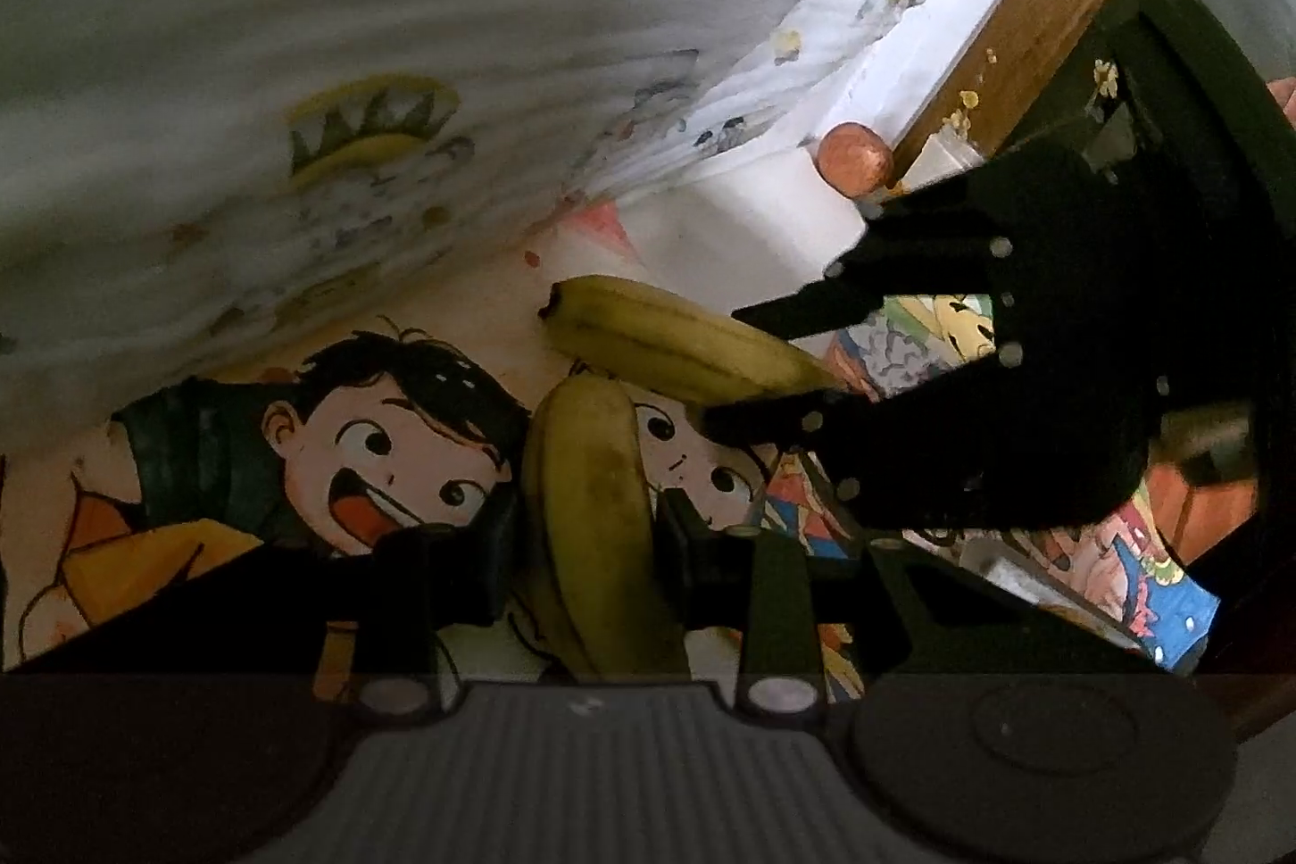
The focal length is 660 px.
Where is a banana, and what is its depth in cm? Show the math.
Position in the image: (643, 334)
Edges: (673, 398), (707, 311)
Span in pixels = √((707 − 673)² + (398 − 311)²) = 93 px
Real span ≈ 3.1 cm
Depth = focal length × real span ÷ span in pixels = 660 × 3.1 ÷ 93 = 22.0 cm
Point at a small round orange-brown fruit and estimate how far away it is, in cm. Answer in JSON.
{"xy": [851, 161], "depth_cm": 49.8}
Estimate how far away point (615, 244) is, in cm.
27.6
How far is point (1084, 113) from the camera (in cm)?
57.8
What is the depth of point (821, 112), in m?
0.51
